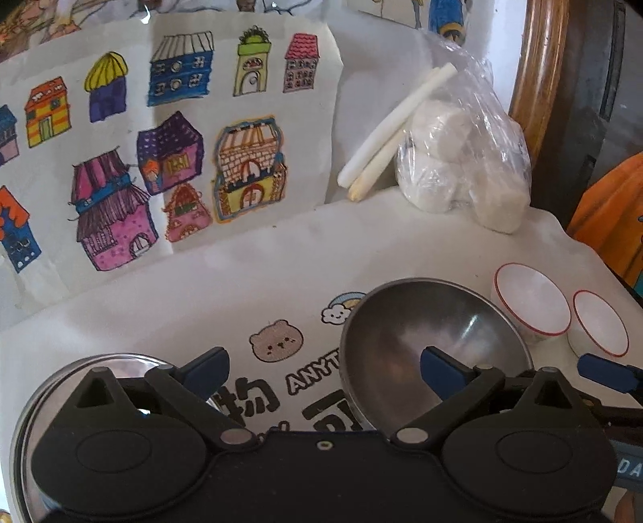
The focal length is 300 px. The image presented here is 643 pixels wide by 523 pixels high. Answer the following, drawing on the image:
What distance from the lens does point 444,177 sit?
0.33 meters

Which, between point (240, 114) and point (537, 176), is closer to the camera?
point (240, 114)

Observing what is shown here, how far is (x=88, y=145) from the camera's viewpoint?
164mm

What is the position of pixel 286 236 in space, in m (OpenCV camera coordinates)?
(-0.039, -0.042, 0.305)

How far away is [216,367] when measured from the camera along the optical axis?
0.12m

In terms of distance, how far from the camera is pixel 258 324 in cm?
22.7

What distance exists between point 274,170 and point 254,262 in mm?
99

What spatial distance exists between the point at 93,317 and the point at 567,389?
0.31 m

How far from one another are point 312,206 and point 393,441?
31.2cm

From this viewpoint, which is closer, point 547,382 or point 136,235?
point 547,382

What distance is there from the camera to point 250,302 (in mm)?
241

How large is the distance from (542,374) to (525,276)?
21.6 centimetres

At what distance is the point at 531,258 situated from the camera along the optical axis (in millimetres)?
325

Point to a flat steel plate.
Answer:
(24, 422)

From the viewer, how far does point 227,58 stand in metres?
0.19

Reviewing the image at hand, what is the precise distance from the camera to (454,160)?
31.8cm

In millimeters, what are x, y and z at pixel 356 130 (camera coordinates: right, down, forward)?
(38, -177, 330)

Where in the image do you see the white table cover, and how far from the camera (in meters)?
(402, 249), 0.311 meters

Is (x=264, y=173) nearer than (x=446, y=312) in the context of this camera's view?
No
